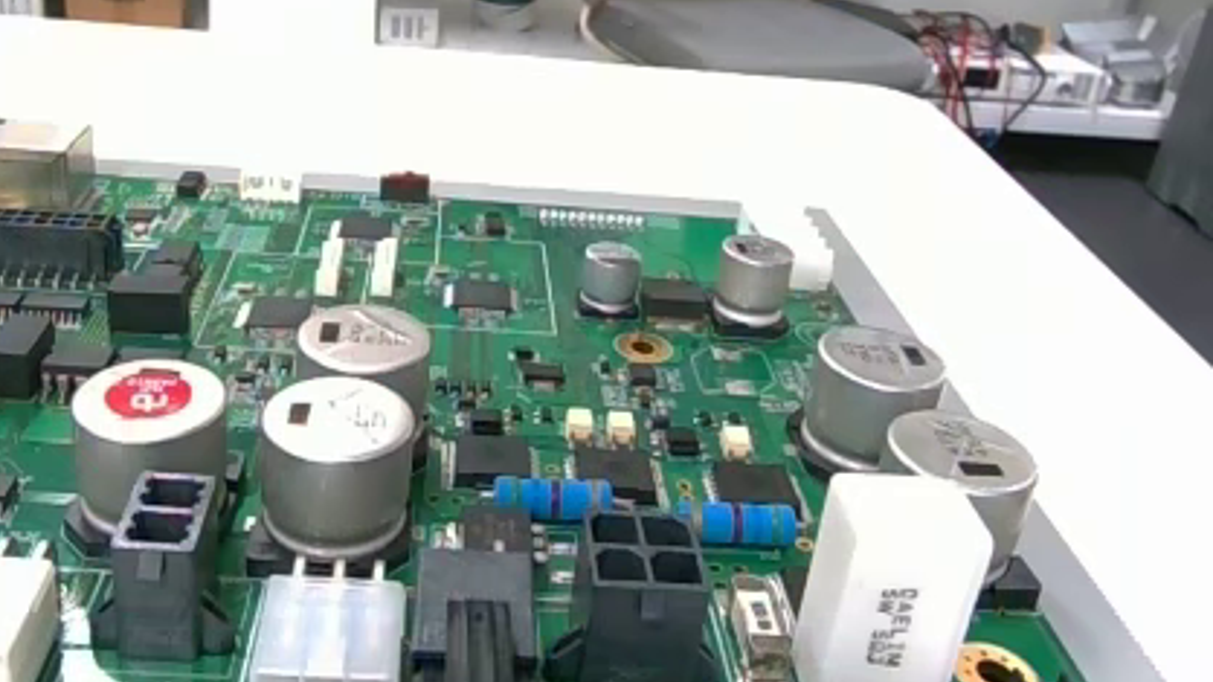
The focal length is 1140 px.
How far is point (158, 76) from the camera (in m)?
0.736
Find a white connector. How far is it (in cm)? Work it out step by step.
Position in the image: (338, 654)
Edges: (252, 651), (403, 659)
Size in the image = √((403 − 252)² + (659 − 651)²) = 151 px
True size ≈ 1.5 cm
Depth = focal length × true size ÷ size in the image = 1140 × 1.5 ÷ 151 = 11.3 cm
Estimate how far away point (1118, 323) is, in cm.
54.7
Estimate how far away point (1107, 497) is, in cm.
41.5
